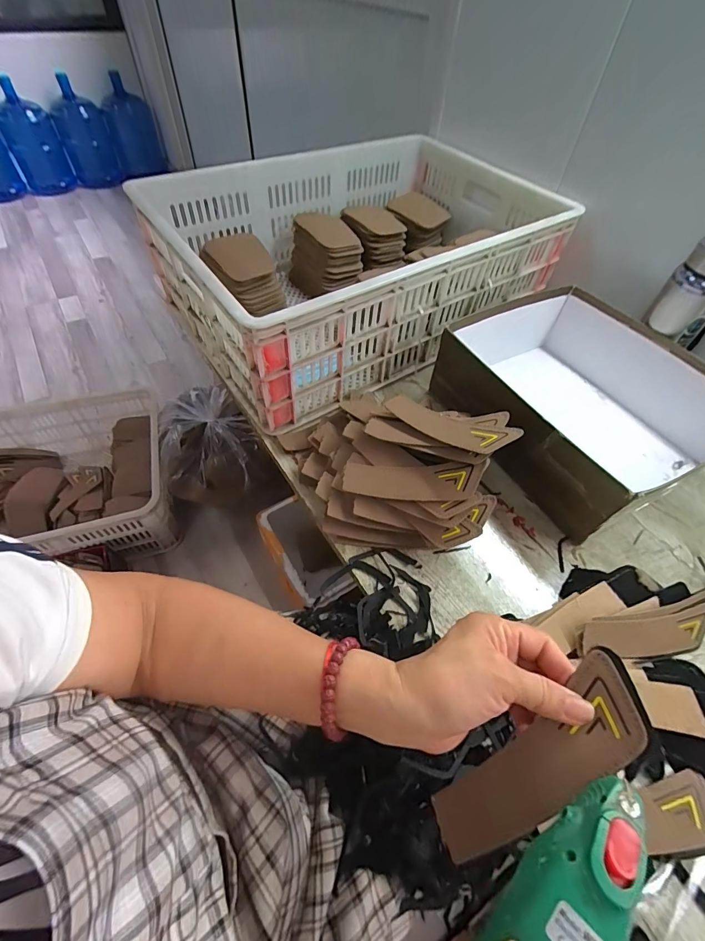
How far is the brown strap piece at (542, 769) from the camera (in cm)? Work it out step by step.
Endpoints: (451, 857), (634, 686)
Real span ≈ 14.9 cm
Span in the image = √((634 - 451)² + (857 - 686)²) = 250 px
Focal length ≈ 390 px
Depth = focal length · real span / span in the image = 390 · 14.9 / 250 = 23.2 cm
